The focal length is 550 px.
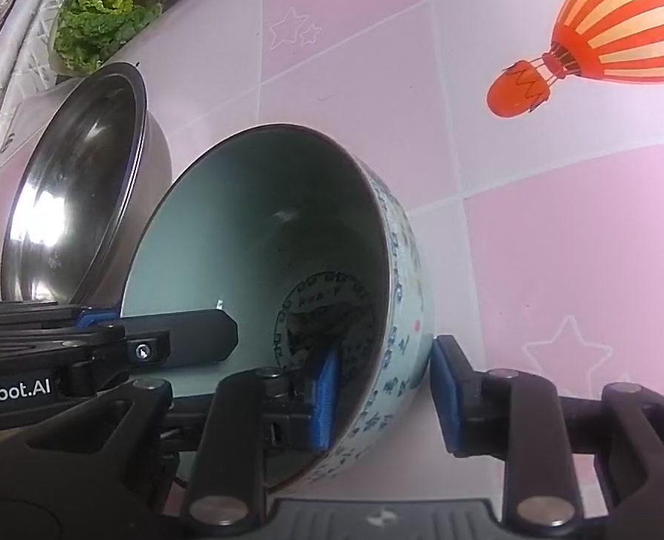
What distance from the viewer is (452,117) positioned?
0.651ft

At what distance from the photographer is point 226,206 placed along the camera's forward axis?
0.18m

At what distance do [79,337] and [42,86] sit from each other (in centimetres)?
80.2

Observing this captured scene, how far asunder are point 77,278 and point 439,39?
265 mm

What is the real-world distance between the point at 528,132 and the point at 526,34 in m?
0.04

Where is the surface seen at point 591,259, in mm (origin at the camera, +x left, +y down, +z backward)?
(-78, -2, -155)

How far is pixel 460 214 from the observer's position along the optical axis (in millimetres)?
186

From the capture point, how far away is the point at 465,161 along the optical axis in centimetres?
19.0

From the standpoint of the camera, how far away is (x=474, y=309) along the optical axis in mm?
175

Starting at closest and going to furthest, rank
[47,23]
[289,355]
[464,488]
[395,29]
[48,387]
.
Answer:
[48,387]
[464,488]
[289,355]
[395,29]
[47,23]

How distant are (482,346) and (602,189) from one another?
0.06 metres

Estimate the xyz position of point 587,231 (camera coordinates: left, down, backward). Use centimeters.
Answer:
(-7.8, -1.1, -15.8)

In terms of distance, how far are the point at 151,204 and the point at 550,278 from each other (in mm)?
195

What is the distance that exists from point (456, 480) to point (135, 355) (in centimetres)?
10.9

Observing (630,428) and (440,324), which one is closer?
(630,428)

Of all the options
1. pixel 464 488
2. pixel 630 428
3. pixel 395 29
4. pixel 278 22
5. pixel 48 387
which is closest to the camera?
pixel 630 428

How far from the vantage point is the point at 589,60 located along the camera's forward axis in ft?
0.56

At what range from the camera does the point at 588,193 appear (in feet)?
0.52

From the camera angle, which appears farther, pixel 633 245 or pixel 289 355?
pixel 289 355

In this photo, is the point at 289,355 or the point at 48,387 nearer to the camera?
the point at 48,387

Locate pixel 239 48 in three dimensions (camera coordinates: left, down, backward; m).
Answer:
(0.055, -0.125, -0.299)

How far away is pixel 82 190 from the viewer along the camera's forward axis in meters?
0.34

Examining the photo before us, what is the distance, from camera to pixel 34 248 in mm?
340
